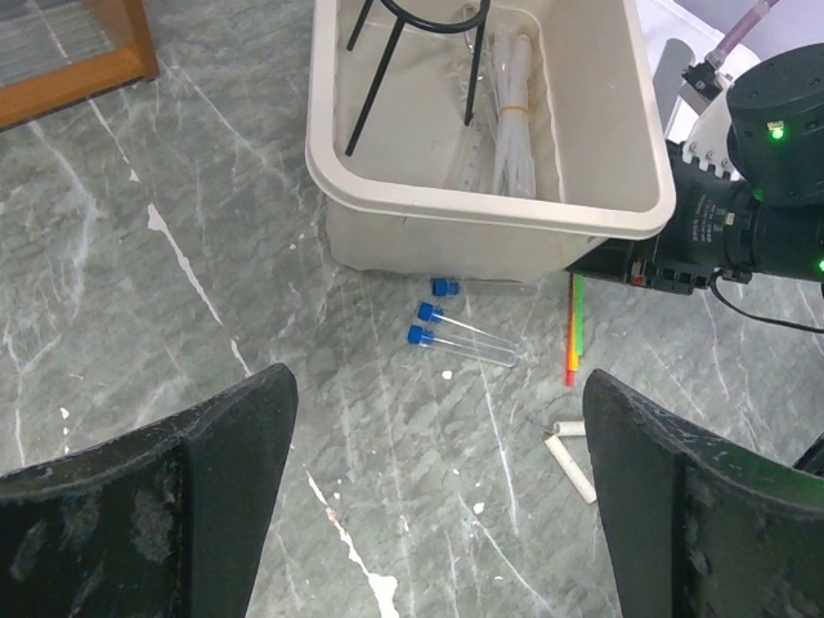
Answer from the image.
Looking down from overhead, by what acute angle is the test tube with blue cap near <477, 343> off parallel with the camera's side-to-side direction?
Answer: 10°
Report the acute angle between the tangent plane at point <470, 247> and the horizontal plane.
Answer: 81°
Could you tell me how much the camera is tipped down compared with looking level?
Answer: 67°
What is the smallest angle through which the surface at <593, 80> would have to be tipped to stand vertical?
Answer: 3°
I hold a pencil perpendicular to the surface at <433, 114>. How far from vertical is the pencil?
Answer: 1°
